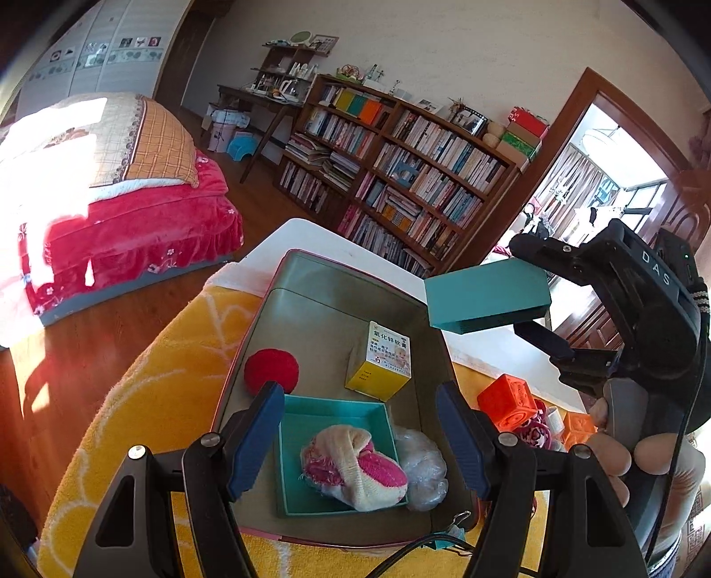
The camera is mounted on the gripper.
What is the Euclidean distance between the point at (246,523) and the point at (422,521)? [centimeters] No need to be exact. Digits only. 14
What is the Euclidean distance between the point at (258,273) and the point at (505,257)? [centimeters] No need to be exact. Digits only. 332
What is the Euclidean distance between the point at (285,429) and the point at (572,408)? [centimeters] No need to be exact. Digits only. 55
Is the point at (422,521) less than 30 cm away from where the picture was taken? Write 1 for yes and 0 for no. 1
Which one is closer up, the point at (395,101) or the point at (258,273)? point at (258,273)
